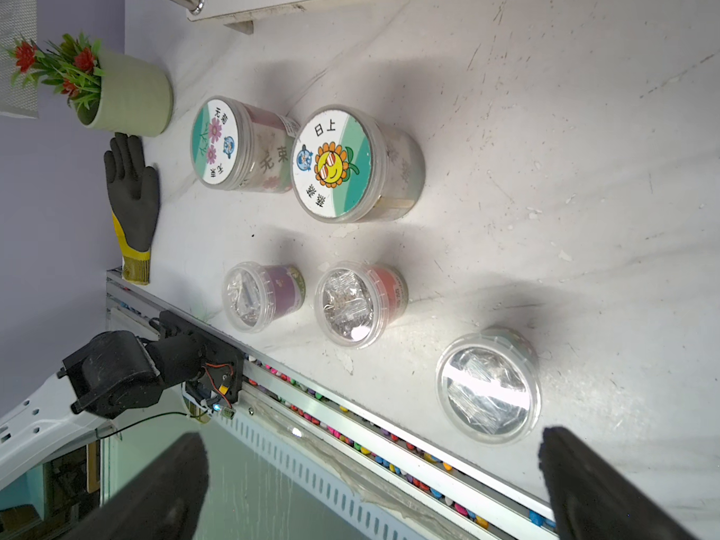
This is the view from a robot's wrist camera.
What's the sideways correction so the jaws line up with the sunflower-label lid at 332,164? (Unit: millimeters)
Answer:
left by 31 mm
camera image wise should i go up or down to be aiming at the sunflower-label lid at 332,164
Answer:
up
how much further forward from fingertips to the sunflower-label lid at 332,164
(Unit: millimeters)
Answer:
around 203 mm
